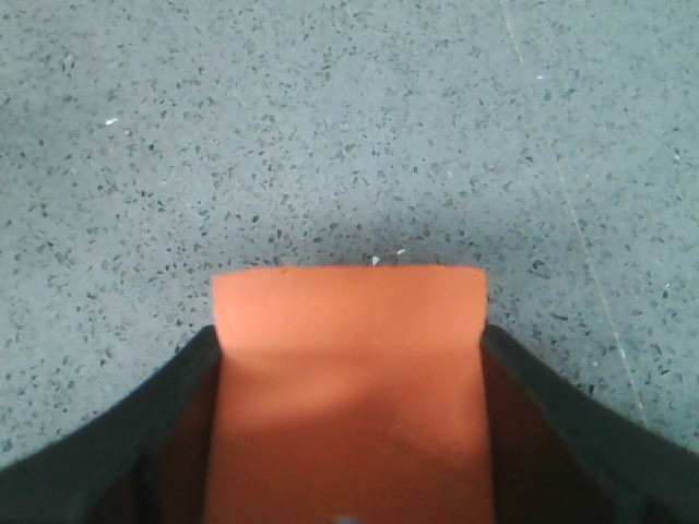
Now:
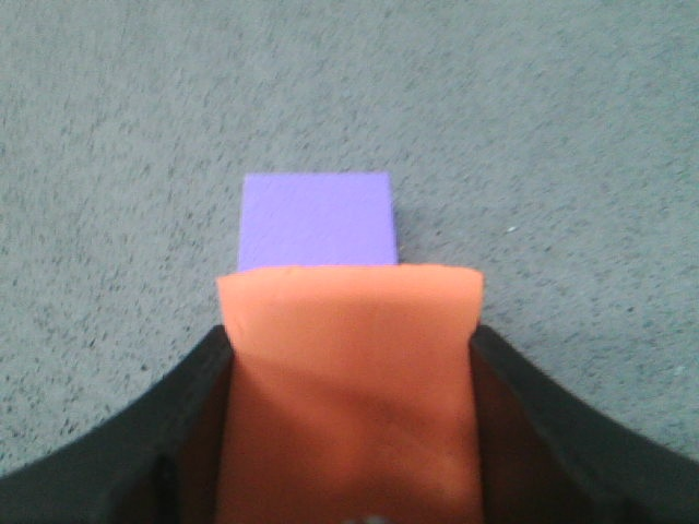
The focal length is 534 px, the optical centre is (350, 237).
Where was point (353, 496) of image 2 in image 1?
moved
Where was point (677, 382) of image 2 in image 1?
hidden
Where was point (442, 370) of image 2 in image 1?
moved
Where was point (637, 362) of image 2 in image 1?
hidden
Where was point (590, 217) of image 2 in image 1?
[222, 94]
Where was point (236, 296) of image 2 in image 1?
moved
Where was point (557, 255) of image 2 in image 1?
[165, 154]
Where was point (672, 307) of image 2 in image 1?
[316, 207]
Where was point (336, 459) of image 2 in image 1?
moved
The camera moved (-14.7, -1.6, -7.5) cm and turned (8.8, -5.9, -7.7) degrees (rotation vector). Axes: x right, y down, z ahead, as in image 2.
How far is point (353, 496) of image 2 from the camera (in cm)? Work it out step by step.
Same point in image 1: it moved, so can't triangulate
Depth ≈ 10.1 cm
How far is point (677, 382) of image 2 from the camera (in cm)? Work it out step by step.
Same point in image 1: hidden, so can't triangulate
Depth ≈ 23.9 cm
